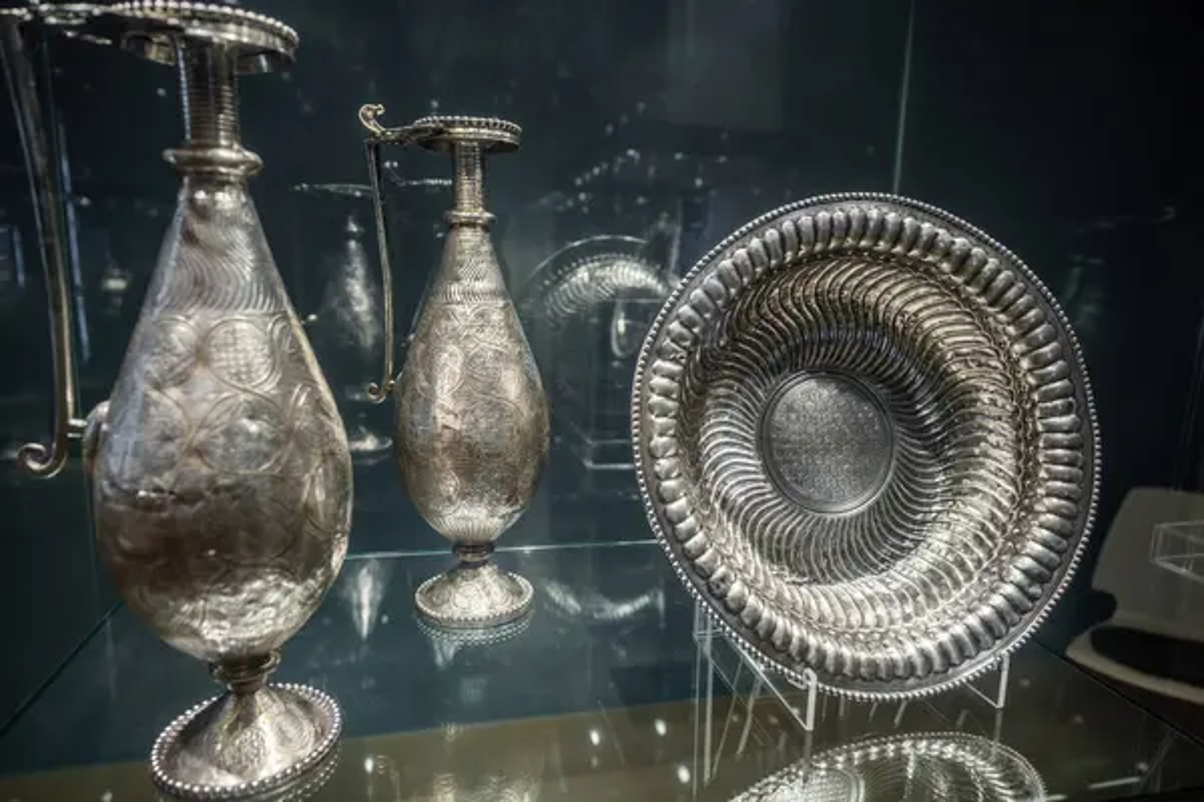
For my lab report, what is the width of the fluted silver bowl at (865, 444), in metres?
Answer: approximately 0.432 metres
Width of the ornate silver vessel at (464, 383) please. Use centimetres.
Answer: approximately 15.3 centimetres
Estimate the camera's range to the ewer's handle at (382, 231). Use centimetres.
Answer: approximately 93.8 centimetres
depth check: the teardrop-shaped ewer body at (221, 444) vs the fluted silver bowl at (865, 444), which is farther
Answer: the fluted silver bowl
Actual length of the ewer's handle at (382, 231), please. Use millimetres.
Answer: approximately 262 millimetres
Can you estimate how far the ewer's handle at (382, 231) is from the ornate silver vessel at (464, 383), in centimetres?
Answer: approximately 17.4 centimetres
